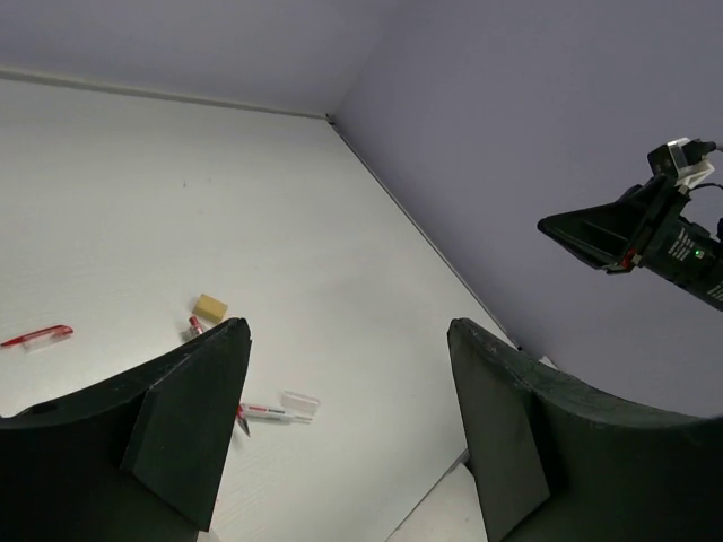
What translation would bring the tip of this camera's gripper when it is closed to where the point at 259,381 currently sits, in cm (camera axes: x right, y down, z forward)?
(-10.8, 9.6, 32.7)

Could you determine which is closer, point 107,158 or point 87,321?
point 87,321

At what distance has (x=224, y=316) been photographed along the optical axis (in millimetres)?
504

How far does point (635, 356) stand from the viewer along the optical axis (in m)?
0.776

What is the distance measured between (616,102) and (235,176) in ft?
2.061

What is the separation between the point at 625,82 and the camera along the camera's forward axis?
70.7 centimetres

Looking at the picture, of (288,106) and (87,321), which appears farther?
(288,106)

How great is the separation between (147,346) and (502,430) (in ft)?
1.355

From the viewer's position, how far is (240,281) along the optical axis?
0.551 metres

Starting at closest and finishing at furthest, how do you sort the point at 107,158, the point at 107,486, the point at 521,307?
the point at 107,486 → the point at 107,158 → the point at 521,307

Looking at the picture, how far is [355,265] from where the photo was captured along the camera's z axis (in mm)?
710

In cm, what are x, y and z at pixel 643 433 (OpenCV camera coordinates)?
(3.0, 1.7, 4.7)

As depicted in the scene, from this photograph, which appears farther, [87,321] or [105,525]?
[87,321]

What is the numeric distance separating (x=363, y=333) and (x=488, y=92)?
1.785 feet

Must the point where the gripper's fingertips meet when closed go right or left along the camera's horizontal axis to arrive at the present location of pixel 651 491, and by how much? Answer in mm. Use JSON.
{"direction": "right", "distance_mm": 39}

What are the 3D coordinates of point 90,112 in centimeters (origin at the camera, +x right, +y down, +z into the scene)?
(-36.9, -22.3, 58.9)

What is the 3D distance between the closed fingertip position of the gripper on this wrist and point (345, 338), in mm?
449

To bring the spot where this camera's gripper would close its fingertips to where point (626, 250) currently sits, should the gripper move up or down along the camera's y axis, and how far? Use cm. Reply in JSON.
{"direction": "up", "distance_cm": 4.3}

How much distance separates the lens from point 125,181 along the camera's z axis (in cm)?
54.8

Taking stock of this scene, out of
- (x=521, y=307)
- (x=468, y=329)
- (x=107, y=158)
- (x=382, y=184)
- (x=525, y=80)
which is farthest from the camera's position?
(x=382, y=184)

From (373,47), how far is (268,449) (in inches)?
34.25

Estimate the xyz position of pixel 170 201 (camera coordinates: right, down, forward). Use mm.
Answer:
(-252, -98, 570)

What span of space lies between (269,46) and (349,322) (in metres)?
0.553

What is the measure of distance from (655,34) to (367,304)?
0.606 m

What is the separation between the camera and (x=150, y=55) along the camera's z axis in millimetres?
698

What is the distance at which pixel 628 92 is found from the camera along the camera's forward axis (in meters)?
0.707

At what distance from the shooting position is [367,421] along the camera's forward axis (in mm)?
526
